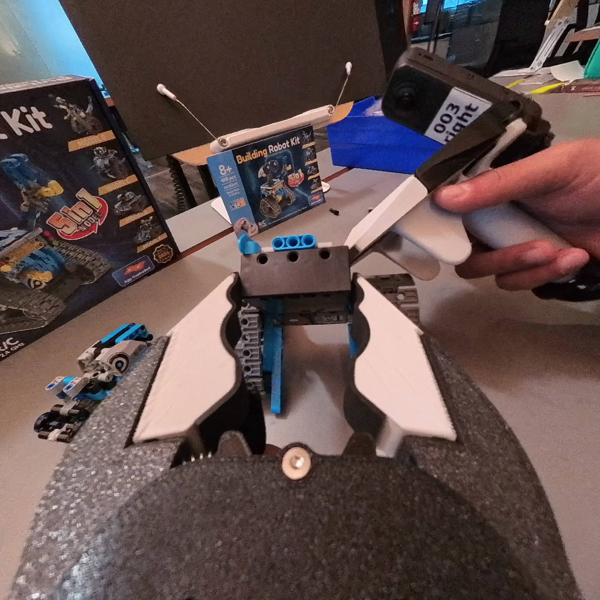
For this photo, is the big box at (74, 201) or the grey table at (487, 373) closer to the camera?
the grey table
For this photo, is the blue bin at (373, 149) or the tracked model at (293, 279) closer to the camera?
the tracked model
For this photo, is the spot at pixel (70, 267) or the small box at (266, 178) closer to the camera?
the spot at pixel (70, 267)
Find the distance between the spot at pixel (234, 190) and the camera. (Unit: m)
0.382 m
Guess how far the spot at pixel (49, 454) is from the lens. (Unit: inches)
8.3 in
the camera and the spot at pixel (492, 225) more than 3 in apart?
yes
